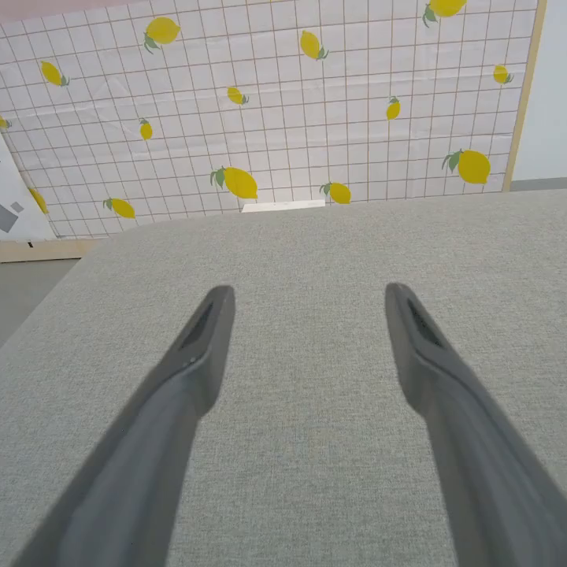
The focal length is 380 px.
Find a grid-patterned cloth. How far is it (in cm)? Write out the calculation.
Pixel: (311, 135)
Endpoints: (4, 132), (523, 72)
Size in pixels = √((523 − 4)² + (132 − 72)²) = 522 px
Real size ≈ 123.3 cm
Distance from the camera = focal length × real size ÷ size in pixels = 380 × 123.3 ÷ 522 = 89.8 cm
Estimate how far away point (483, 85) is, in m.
0.839
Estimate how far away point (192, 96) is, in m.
0.876
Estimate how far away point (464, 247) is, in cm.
36.7
